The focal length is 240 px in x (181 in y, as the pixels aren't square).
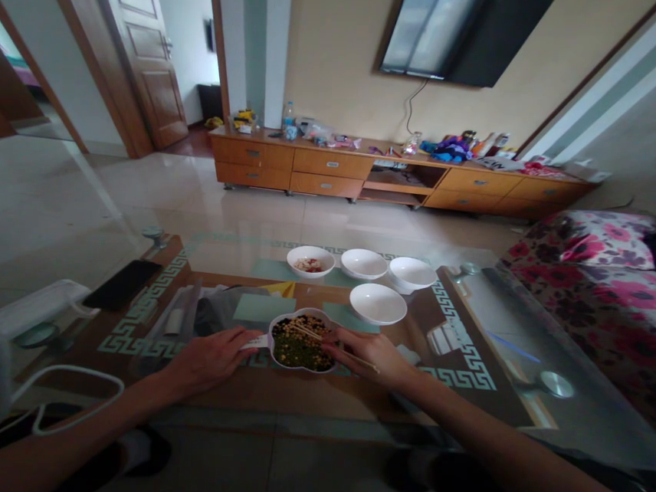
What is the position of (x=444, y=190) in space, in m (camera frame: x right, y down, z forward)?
(0.821, -0.530, 1.835)

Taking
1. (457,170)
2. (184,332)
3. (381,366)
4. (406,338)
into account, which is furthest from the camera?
(457,170)

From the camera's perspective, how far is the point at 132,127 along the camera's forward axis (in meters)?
1.866

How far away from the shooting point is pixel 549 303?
108.3cm

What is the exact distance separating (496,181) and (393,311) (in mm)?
1830

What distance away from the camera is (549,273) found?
111.3cm

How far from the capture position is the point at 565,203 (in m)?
2.047

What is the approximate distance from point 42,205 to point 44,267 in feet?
1.934

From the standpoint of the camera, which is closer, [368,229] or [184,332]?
[184,332]

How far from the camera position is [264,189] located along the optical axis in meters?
1.818

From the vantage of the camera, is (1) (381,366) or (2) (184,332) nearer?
(1) (381,366)

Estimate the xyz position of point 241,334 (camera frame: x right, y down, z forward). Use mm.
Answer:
(-143, 194, 371)

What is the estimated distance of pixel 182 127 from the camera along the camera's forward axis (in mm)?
2690

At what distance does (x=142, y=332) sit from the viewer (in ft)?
2.084

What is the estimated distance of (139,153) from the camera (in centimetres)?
202.4

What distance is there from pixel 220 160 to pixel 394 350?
171.3 cm

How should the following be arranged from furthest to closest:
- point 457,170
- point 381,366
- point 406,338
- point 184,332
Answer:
point 457,170 > point 406,338 > point 184,332 > point 381,366

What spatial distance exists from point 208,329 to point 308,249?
442 mm

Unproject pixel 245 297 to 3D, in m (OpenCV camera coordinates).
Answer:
(-0.178, 0.148, 0.493)

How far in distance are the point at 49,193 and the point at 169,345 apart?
1.955 meters

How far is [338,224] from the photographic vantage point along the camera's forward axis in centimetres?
190.9

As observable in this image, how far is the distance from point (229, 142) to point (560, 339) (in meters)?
2.100
